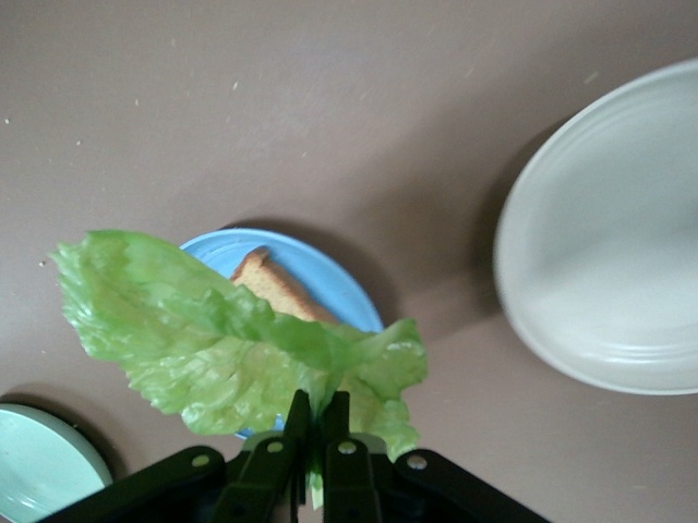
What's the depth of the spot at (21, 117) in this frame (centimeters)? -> 32.5 centimeters
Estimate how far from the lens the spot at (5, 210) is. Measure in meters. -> 0.363 meters
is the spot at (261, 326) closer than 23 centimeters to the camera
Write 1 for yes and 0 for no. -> 1
